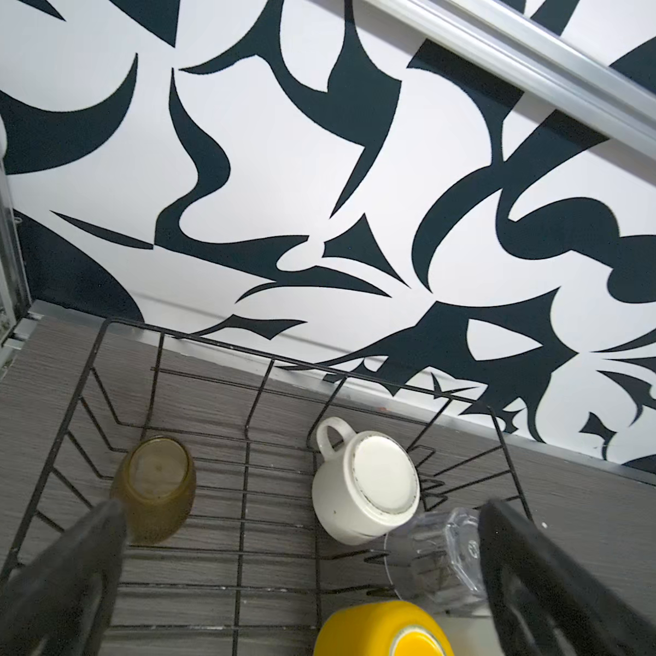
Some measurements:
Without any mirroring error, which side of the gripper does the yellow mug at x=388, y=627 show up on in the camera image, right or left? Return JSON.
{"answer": "right"}
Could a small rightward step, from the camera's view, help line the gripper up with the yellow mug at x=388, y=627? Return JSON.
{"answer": "yes"}
